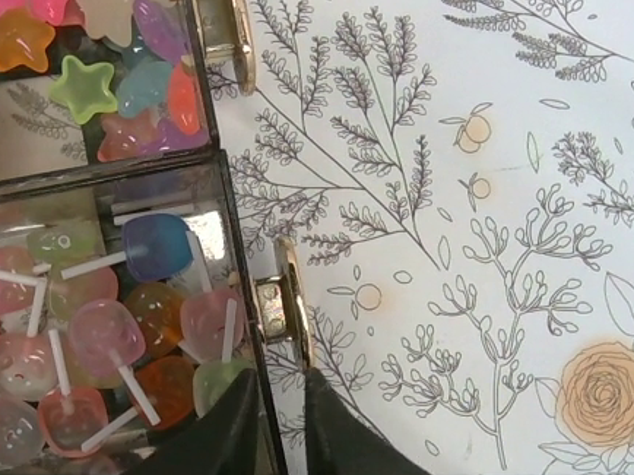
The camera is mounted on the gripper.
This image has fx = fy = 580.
(1) Would a 3.1 centimeters advance of the TCP along its approach vector fall short of the brass-coloured latch at pixel (x=221, y=8)?
Solution: Yes
(2) For alignment with the brass-coloured latch at pixel (x=221, y=8), would you move the gripper left or right?
Solution: left
